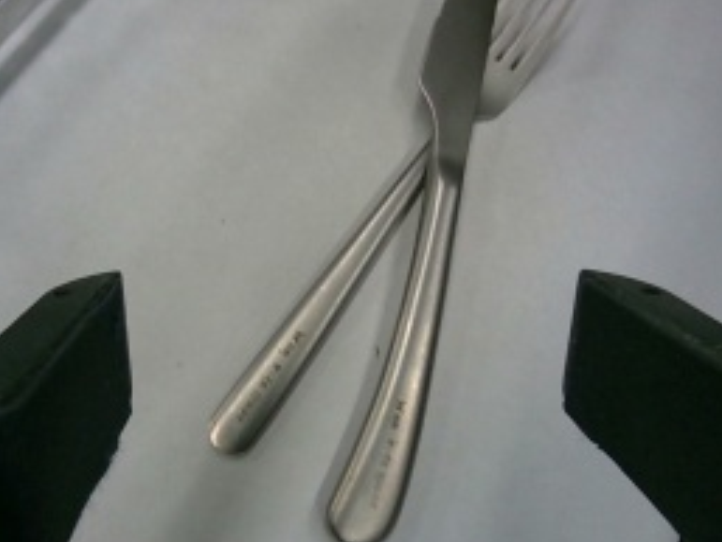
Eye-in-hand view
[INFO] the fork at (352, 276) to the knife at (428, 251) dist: 2.4 centimetres.
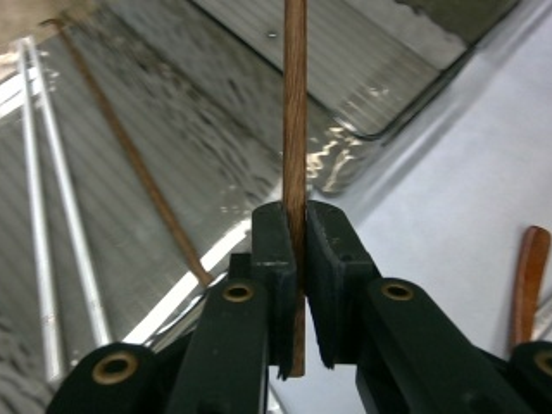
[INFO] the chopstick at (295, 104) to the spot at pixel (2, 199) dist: 22.3 centimetres.
